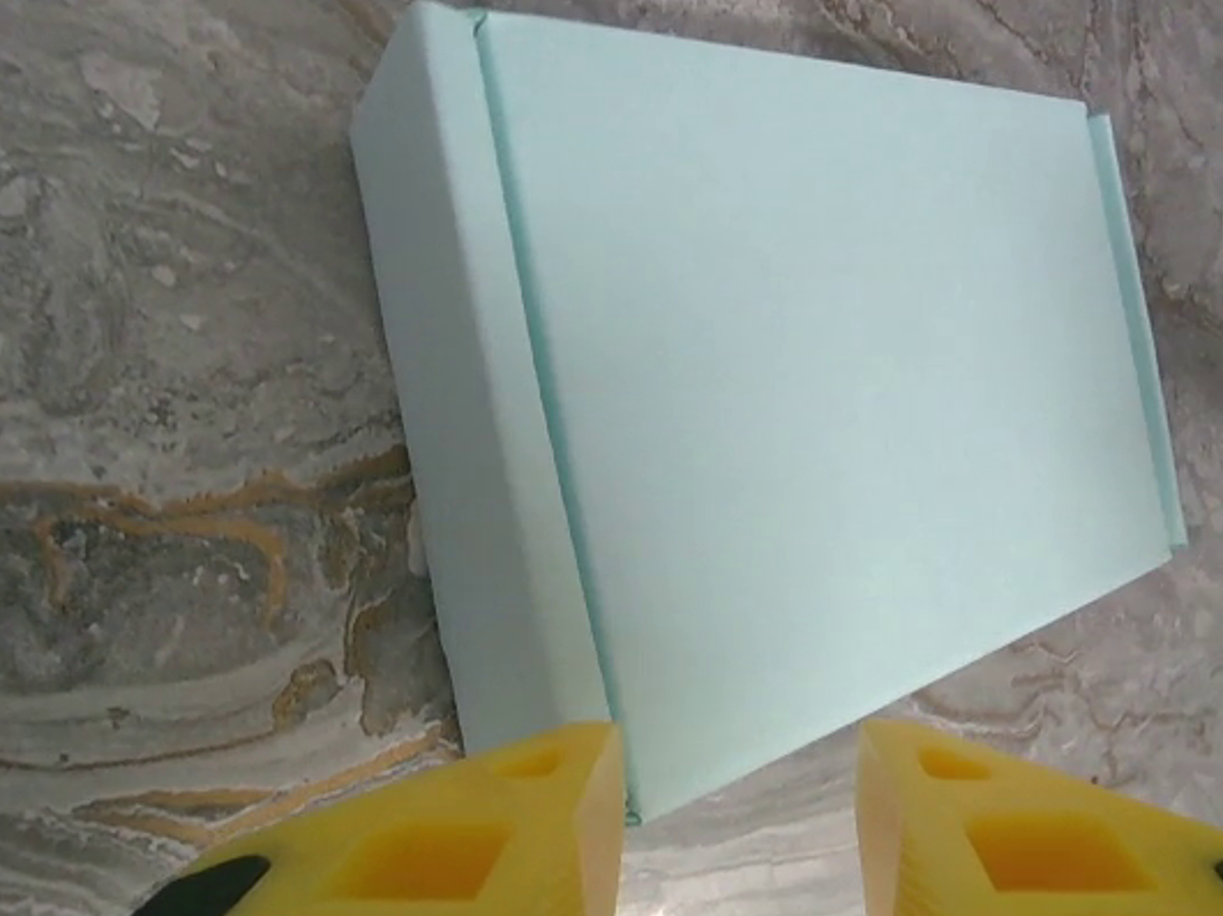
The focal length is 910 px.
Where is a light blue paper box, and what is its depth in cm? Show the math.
Pixel: (769, 342)
Edge pixels: (716, 47), (840, 726)
Size in the image = sqrt((840 - 716)^2 + (726 - 47)^2) = 690 px
Actual size ≈ 10.0 cm
Distance = focal length * actual size / size in the image = 910 * 10.0 / 690 = 13.2 cm
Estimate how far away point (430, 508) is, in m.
0.13
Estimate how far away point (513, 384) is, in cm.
10.8
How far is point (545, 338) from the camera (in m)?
0.11
